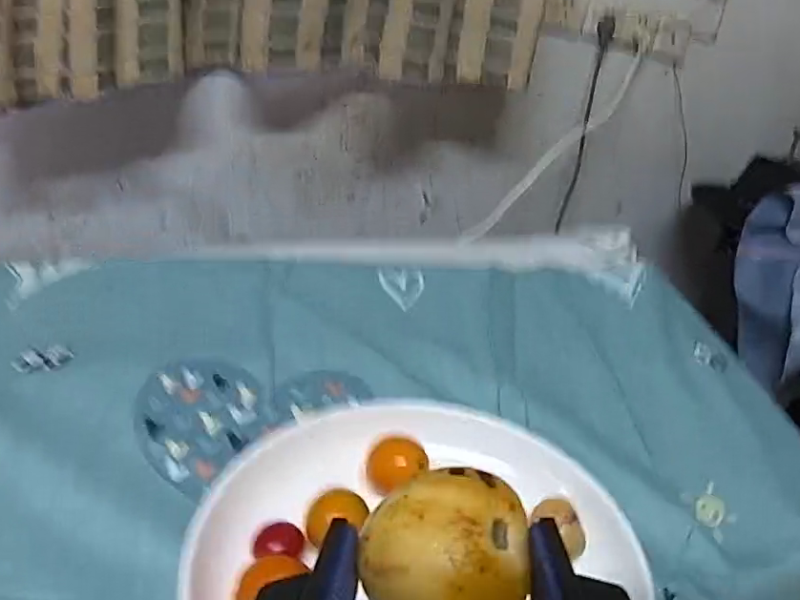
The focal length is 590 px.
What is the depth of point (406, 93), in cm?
92.7
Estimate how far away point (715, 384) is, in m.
0.49
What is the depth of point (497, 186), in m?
1.11
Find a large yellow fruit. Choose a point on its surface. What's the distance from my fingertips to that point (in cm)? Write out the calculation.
Where the fingertips would meet: at (439, 537), depth ≈ 13.1 cm
Large yellow fruit: at (442, 550), depth ≈ 10.7 cm
Forward = object depth − fingertip depth = 10.7 − 13.1 = -2.4 cm
Right of the fingertips ≈ 0.1 cm
Down from the fingertips ≈ -0.4 cm
Distance = √(forward² + right² + down²) = √((-2.4)² + 0.1² + (-0.4)²) = 2.4 cm
